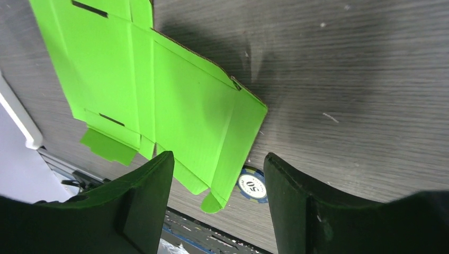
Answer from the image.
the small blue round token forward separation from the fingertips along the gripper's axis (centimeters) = 1.0
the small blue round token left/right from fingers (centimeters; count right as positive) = 2.8
